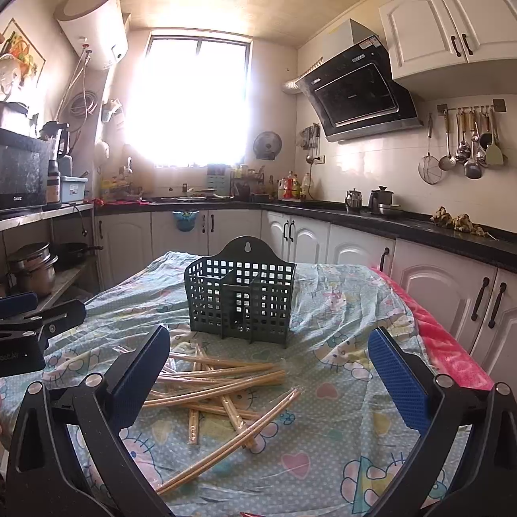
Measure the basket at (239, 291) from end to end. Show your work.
Real size ≈ 17.4 cm
Opposite edges: (232, 336), (243, 236)
Apparent size = √((243 − 232)² + (336 − 236)²) = 101 px
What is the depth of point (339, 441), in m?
0.198
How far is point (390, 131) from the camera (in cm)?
127.3
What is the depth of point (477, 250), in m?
0.470
